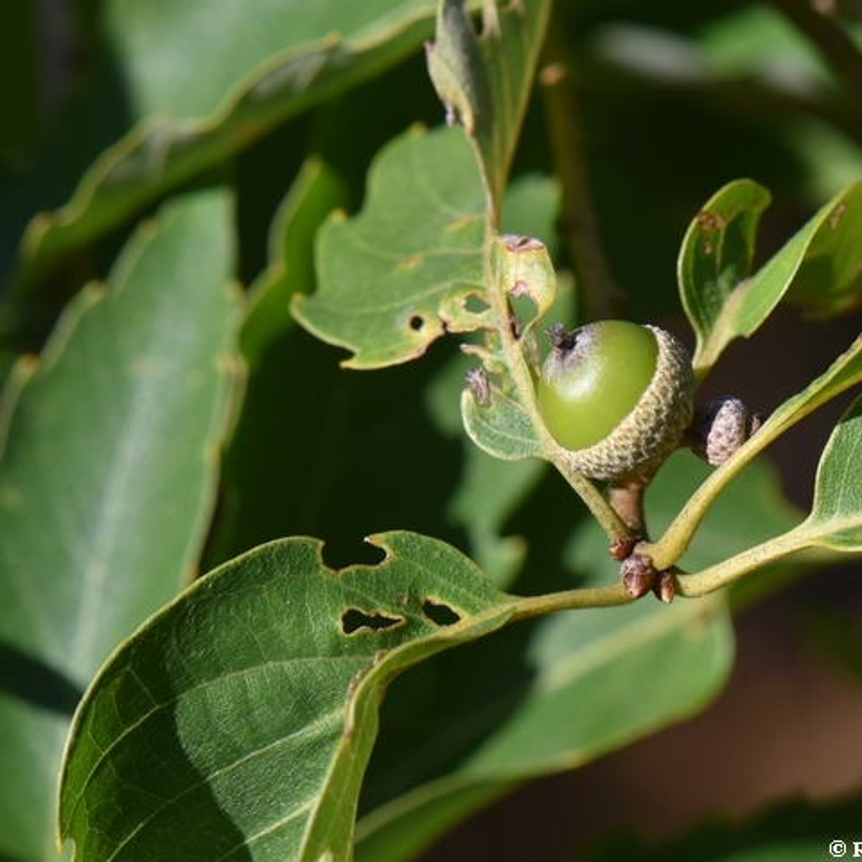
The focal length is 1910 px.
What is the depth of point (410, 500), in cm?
24.5
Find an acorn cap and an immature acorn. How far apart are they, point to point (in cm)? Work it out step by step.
Acorn cap: pixel (645, 421), depth ≈ 17.5 cm
Immature acorn: pixel (615, 397), depth ≈ 17.4 cm
Gap in the image plane ≈ 0.4 cm
Depth gap = 17.5 - 17.4 = 0.1 cm
Total distance = √(gap in the image plane² + depth gap²) = √(0.4² + 0.1²) = 0.4 cm
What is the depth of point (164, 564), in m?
0.233
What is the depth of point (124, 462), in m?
0.241
